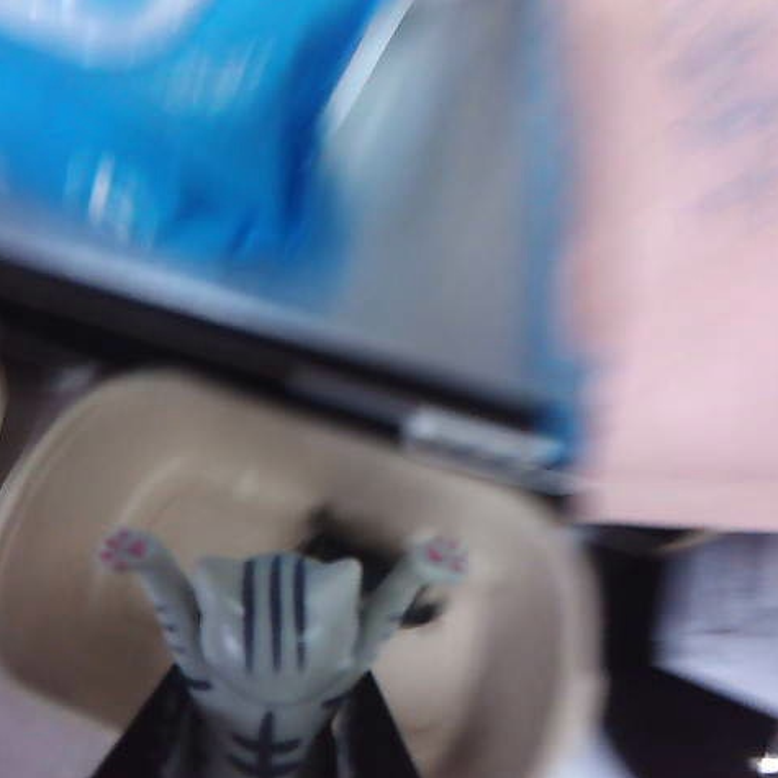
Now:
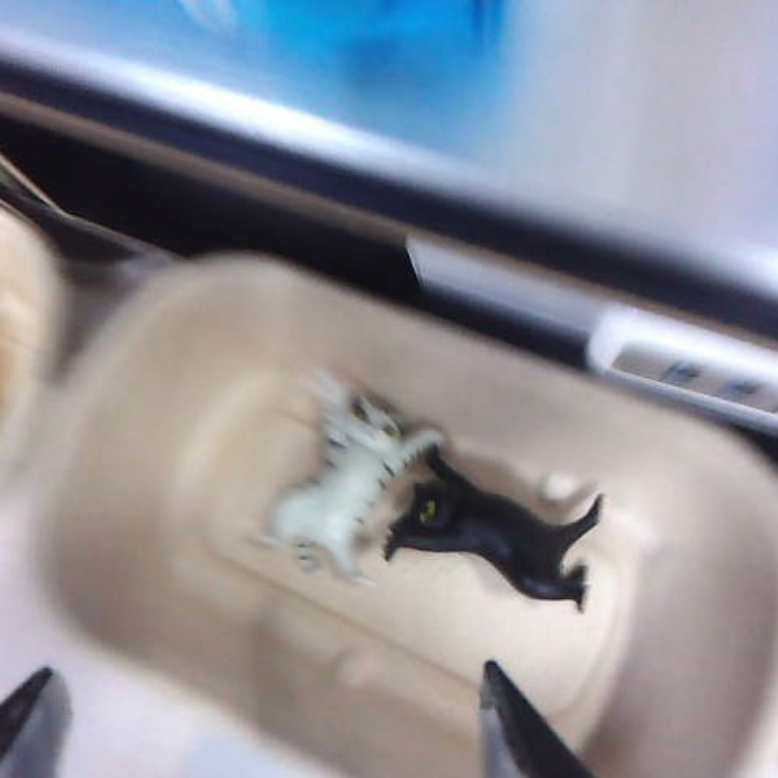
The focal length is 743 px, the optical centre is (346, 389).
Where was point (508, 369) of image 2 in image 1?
[363, 450]
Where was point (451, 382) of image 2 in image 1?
[323, 461]
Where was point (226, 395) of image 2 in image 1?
[146, 478]
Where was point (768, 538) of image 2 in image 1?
[555, 571]
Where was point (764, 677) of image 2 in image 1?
[557, 678]
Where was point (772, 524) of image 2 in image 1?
[556, 560]
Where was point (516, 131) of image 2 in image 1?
[333, 293]
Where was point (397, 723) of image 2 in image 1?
hidden
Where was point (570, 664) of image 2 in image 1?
[430, 687]
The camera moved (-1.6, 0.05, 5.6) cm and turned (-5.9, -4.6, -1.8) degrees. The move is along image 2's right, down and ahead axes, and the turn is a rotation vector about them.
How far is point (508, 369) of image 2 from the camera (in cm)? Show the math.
Same point in image 1: (363, 450)
Lens distortion: small
Corrected for the turn = (363, 450) rotated by (5.9, 4.6, 1.8) degrees = (422, 375)
Disparity in x = 422 - 508 = -86 px
Pixels from centre = 422 - 346 = 76 px
Depth = (focal length * move right - pixels from centre * move ahead) / disparity = (743 * (-1.6) - 76 * 5.6) / (-86) = (-1188.8 - 425.6) / (-86) = -1614.4 / (-86) = 18.8 cm
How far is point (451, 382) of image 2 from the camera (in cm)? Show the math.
Same point in image 1: (323, 461)
Lens distortion: small
Corrected for the turn = (323, 461) rotated by (5.9, 4.6, 1.8) degrees = (382, 384)
Disparity in x = 382 - 451 = -69 px
Pixels from centre = 382 - 346 = 36 px
Depth = (focal length * move right - pixels from centre * move ahead) / disparity = (743 * (-1.6) - 36 * 5.6) / (-69) = (-1188.8 - 201.6) / (-69) = -1390.4 / (-69) = 20.2 cm
